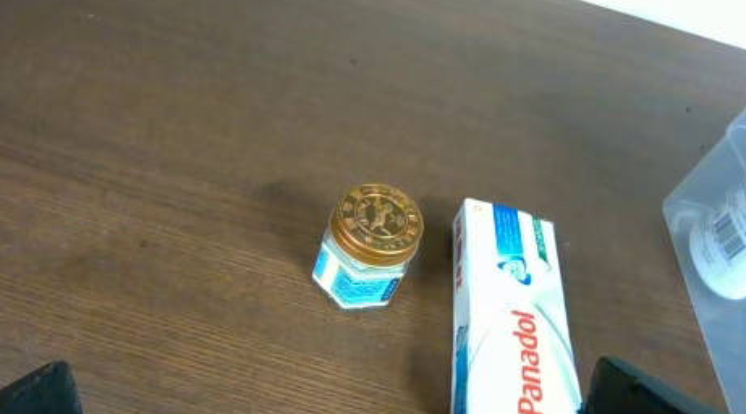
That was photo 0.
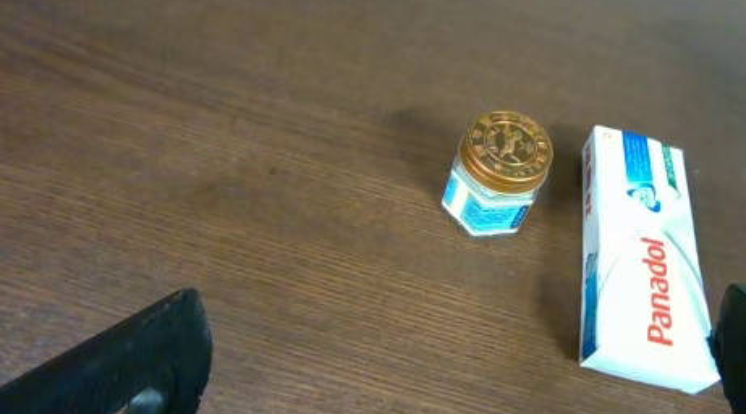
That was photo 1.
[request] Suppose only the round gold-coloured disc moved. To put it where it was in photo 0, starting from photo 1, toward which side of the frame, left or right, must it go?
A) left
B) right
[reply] A
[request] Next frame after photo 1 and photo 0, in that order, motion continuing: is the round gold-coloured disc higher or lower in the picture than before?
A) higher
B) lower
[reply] B
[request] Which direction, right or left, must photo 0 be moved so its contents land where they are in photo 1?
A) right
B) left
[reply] A
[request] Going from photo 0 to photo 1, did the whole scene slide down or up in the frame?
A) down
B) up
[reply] B
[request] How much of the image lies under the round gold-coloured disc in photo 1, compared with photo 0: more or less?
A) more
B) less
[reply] A
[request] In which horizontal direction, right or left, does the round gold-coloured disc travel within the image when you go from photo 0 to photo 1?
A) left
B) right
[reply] B
